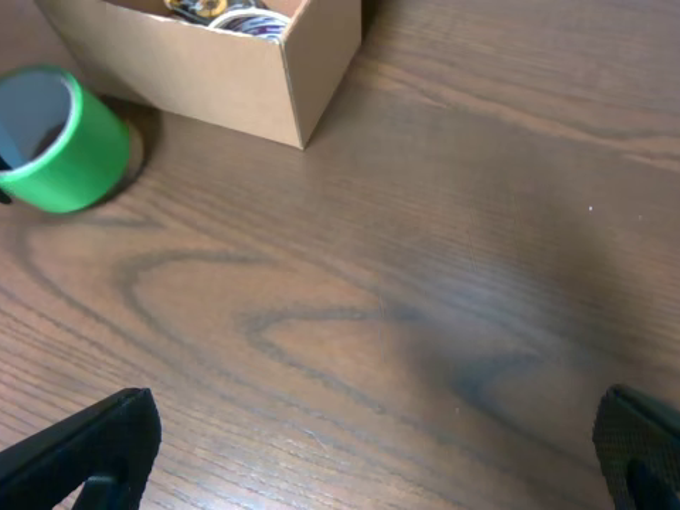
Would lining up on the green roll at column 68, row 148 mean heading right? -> no
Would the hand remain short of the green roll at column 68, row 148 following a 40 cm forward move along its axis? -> no
